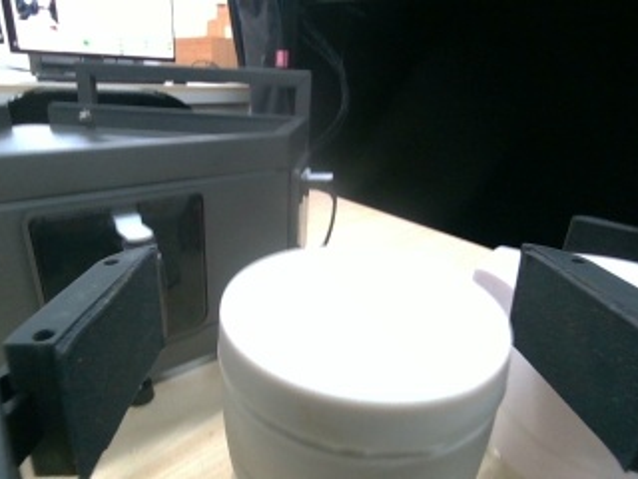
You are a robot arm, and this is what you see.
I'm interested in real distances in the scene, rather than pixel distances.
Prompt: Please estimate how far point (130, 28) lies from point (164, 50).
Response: 15.1 cm

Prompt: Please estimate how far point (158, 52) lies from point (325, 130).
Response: 77.9 cm

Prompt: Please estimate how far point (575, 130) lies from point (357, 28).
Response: 77.6 cm

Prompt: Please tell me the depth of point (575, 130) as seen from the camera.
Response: 110.9 cm

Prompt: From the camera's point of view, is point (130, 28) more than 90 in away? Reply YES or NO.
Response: NO

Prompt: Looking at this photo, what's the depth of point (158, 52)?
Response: 174.5 cm

